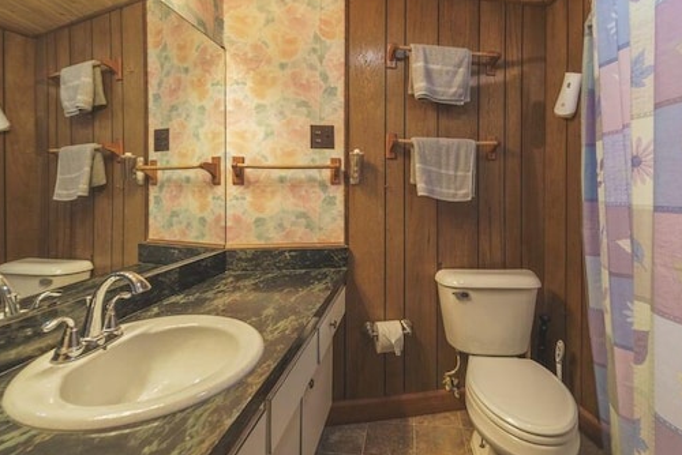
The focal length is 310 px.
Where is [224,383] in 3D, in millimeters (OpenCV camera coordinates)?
(-209, 283, 618)

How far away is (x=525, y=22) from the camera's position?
59.1 inches

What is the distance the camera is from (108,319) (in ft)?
2.71

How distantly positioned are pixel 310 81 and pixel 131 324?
3.92ft

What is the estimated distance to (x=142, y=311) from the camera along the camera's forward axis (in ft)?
3.48

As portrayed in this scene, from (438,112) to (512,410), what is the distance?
130 cm

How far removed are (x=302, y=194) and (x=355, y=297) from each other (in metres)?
0.58

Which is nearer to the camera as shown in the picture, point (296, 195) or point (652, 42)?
point (652, 42)

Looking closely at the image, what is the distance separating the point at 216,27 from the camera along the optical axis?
4.59ft

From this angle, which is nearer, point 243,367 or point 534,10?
point 243,367

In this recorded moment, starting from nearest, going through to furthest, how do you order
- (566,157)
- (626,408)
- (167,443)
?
(167,443)
(626,408)
(566,157)

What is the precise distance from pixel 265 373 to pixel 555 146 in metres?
1.68

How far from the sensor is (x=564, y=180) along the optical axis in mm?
1472

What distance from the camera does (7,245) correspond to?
75cm

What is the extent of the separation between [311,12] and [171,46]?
661 mm

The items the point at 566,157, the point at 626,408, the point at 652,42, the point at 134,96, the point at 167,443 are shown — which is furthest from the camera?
the point at 566,157

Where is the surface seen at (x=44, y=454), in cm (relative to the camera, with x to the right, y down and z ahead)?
(-41, 31, 50)

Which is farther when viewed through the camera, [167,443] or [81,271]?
[81,271]

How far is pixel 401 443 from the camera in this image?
1.50 metres

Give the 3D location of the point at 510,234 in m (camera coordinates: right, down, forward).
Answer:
(0.92, 0.03, 1.60)

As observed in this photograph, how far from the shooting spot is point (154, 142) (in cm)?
116

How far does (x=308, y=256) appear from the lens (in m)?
1.52

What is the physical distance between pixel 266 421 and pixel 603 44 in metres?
1.38
